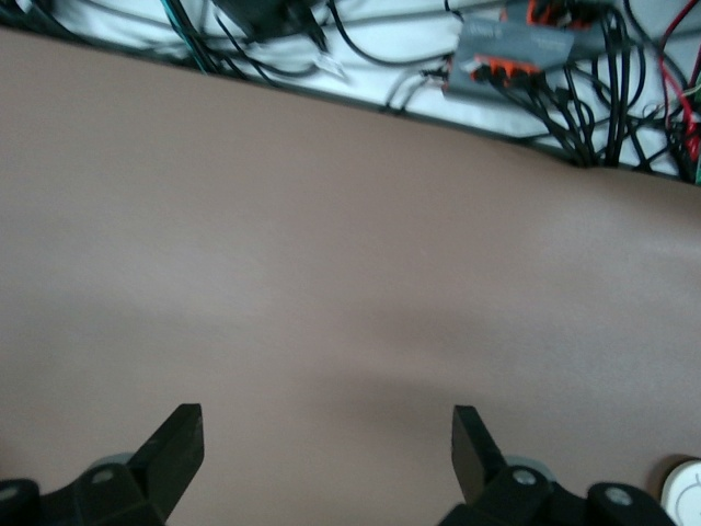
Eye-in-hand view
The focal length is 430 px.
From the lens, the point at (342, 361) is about 36 cm away.
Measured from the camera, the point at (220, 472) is 35 cm away.
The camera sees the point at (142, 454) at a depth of 12 cm.
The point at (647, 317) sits 38 cm from the camera.
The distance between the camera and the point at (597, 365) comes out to 37 cm.
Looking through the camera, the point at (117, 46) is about 39 cm away.
